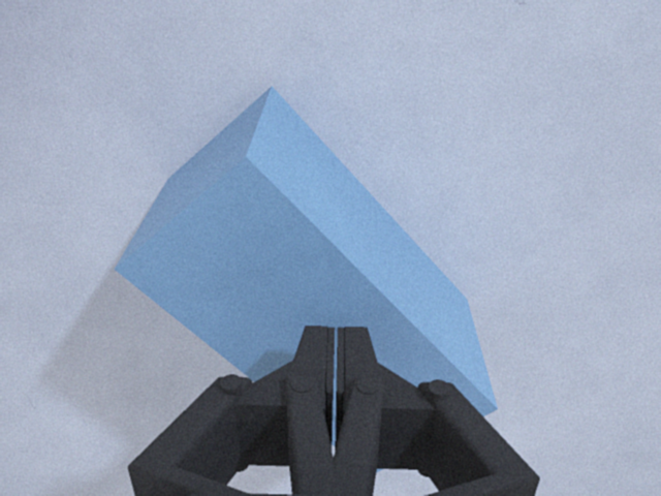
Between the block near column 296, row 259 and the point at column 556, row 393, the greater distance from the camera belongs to the point at column 556, row 393.
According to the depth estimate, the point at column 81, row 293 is 223 millimetres from the camera.
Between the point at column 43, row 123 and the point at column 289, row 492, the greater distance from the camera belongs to the point at column 289, row 492.
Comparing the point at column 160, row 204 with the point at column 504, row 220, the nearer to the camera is the point at column 160, row 204.
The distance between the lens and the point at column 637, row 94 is 179 millimetres.
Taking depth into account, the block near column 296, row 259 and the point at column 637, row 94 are 115 millimetres apart.
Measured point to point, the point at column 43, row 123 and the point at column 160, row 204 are 52 millimetres apart.
